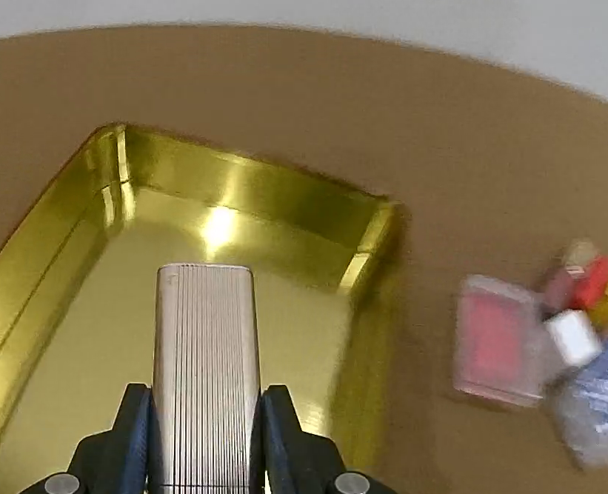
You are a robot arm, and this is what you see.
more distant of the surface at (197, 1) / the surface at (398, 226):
surface at (197, 1)
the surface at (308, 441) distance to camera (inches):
3.7
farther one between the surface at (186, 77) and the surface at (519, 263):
surface at (186, 77)
